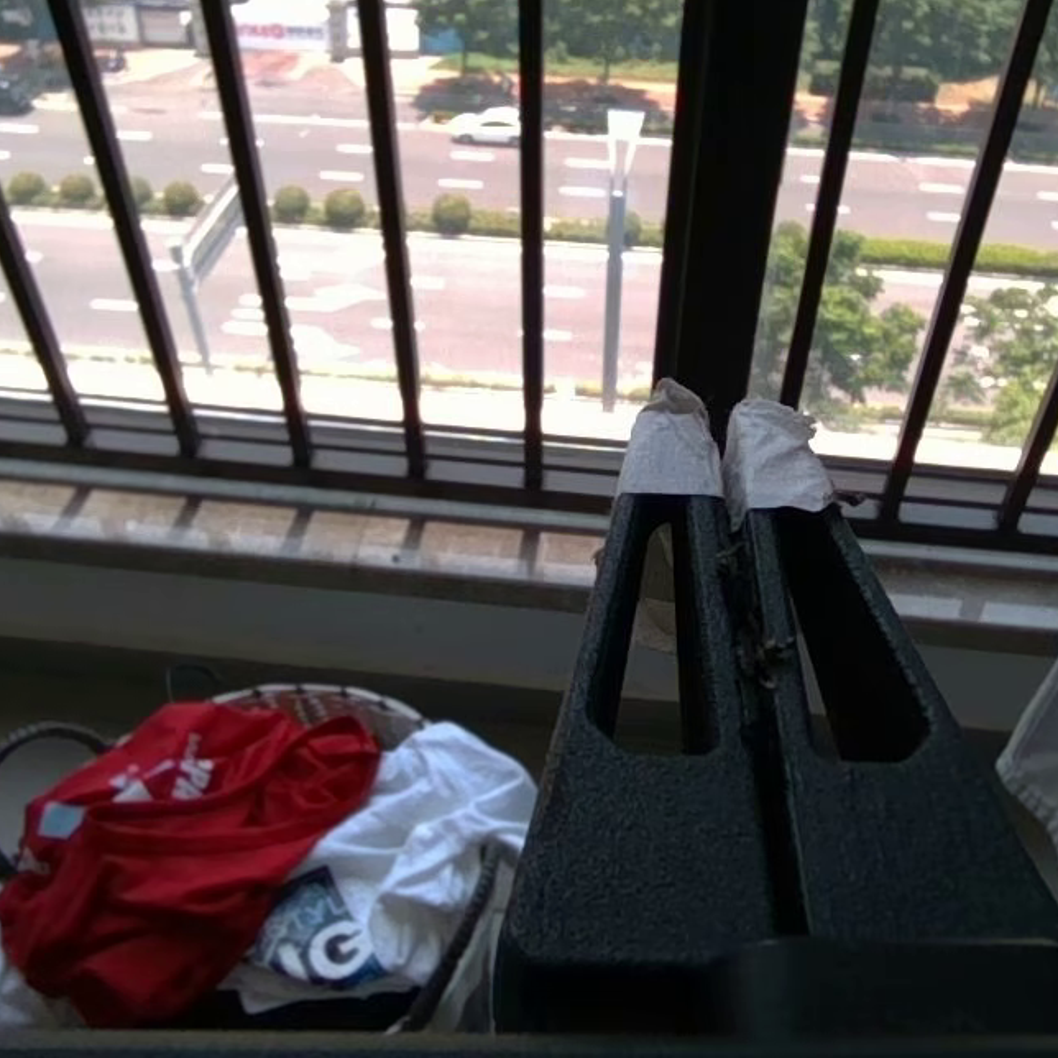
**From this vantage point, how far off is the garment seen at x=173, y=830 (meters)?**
0.754m

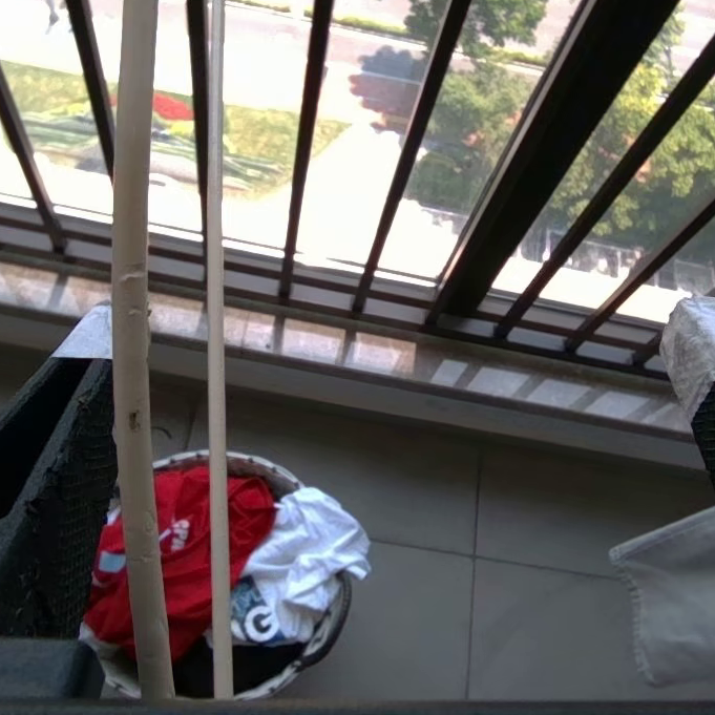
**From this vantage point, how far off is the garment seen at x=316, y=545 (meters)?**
0.945m

